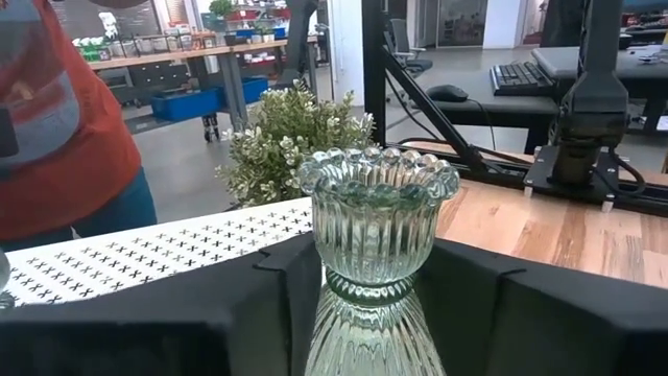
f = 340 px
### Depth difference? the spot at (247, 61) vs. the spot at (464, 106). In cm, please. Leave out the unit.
300.3

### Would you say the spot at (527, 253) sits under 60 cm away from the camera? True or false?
true

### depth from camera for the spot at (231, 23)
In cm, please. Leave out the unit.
365.6

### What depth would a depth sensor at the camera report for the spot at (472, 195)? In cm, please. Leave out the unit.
58.1

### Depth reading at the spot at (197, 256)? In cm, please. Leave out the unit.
21.5

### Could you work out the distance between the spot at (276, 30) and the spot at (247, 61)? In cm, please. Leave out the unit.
47.1

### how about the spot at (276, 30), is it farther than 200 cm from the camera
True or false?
true

